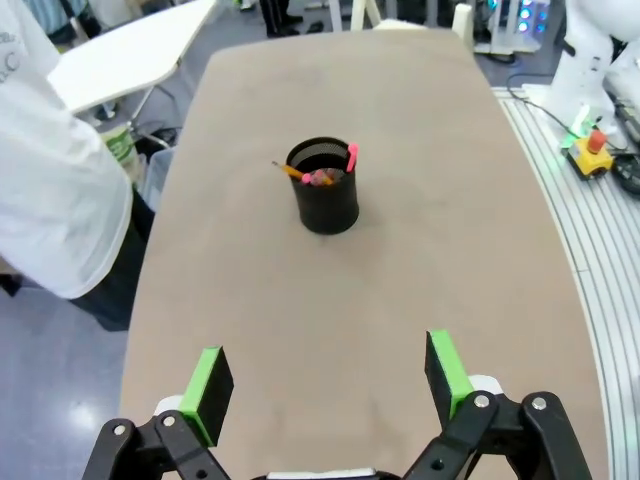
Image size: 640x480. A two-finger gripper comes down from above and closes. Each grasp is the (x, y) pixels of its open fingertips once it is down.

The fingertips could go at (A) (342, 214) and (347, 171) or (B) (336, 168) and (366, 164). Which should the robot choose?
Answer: B

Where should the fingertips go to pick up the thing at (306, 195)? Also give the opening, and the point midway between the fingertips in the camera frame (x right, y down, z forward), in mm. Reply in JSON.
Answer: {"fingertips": [[286, 183], [364, 167]], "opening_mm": 90, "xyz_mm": [5, -81, 405]}

